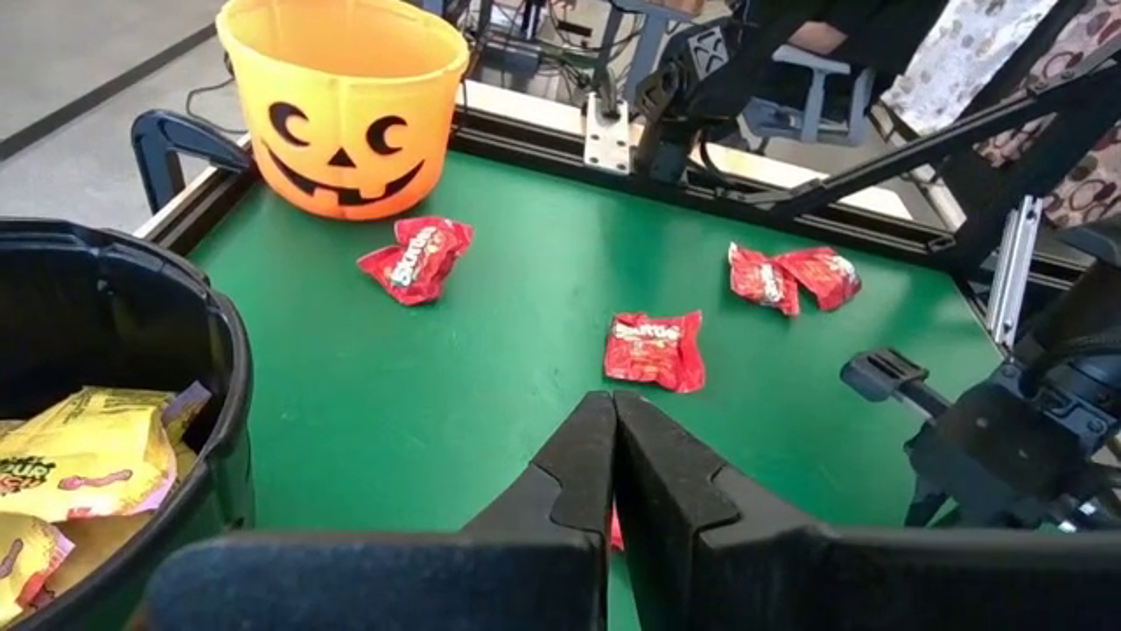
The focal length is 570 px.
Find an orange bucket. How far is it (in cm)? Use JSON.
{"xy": [305, 49], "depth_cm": 47.6}
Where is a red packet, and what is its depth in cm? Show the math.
Pixel: (652, 342)
Edges: (606, 354), (697, 352)
Apparent span = sqrt((697 - 606)**2 + (354 - 352)**2) = 91 px
Actual span ~ 7.1 cm
Depth = focal length * actual span / apparent span = 570 * 7.1 / 91 = 44.5 cm
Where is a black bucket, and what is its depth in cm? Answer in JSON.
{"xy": [118, 321], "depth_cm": 25.2}
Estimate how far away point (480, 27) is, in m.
2.435
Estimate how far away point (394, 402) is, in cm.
36.1
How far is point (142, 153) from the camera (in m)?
0.469
